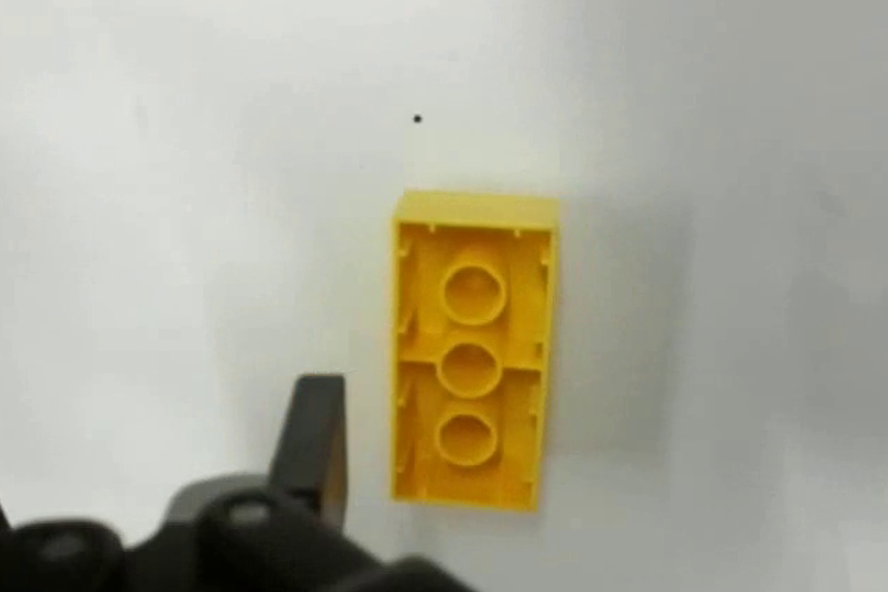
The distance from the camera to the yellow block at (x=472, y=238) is 0.201 metres.
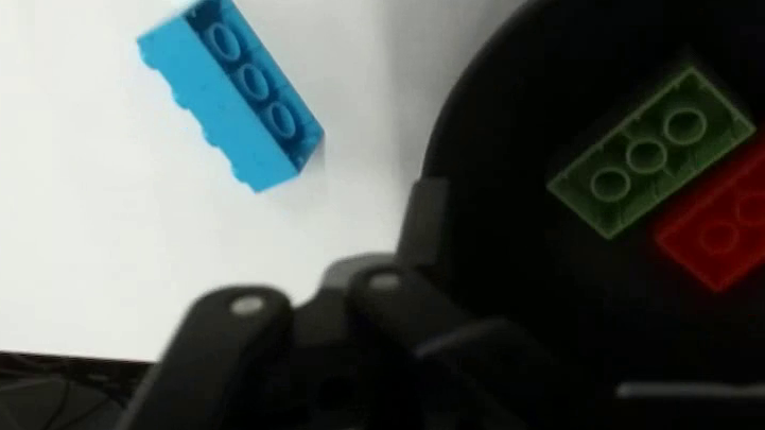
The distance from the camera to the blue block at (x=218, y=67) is 0.247 metres.
